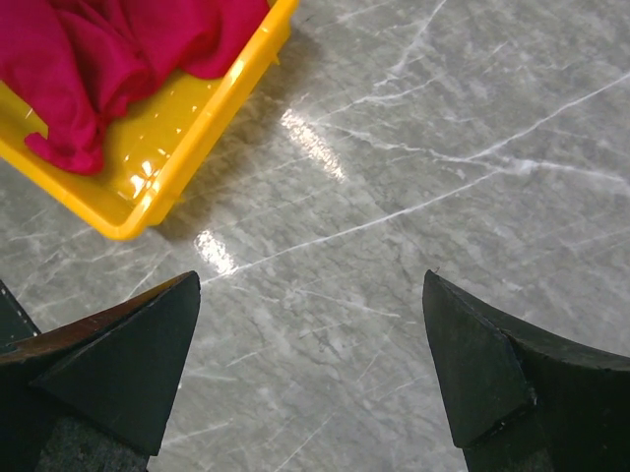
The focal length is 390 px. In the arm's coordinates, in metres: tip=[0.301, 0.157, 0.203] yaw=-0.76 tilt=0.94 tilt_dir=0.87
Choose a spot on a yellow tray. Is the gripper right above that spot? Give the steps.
Yellow tray: pixel (160, 143)
Going straight down, the gripper lands at: (337, 268)
Error right in the image ≈ -0.163 m
Error up in the image ≈ 0.115 m
Image right, in the arm's axes = (cos(yaw), sin(yaw)) = (cos(-0.76), sin(-0.76)) = (0.725, -0.689)
Image up, in the arm's axes = (-sin(yaw), cos(yaw)) = (0.689, 0.725)
Move = error right × image right + error up × image up = -0.163 × (0.725, -0.689) + 0.115 × (0.689, 0.725) = (-0.039, 0.196) m
Goal = tip + move = (0.301, 0.157) + (-0.039, 0.196) = (0.262, 0.353) m
Length of the move = √((-0.039)² + 0.196²) = 0.200 m
Lined up (within 0.02 m)? 0.200 ≥ 0.02, so no
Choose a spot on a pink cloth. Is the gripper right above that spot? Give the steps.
Pink cloth: pixel (80, 59)
Going straight down, the gripper lands at: (337, 268)
Error right in the image ≈ -0.214 m
Error up in the image ≈ 0.176 m
Image right, in the arm's axes = (cos(yaw), sin(yaw)) = (cos(-0.76), sin(-0.76)) = (0.725, -0.689)
Image up, in the arm's axes = (-sin(yaw), cos(yaw)) = (0.689, 0.725)
Move = error right × image right + error up × image up = -0.214 × (0.725, -0.689) + 0.176 × (0.689, 0.725) = (-0.034, 0.275) m
Goal = tip + move = (0.301, 0.157) + (-0.034, 0.275) = (0.267, 0.432) m
Length of the move = √((-0.034)² + 0.275²) = 0.277 m
Lined up (within 0.02 m)? 0.277 ≥ 0.02, so no
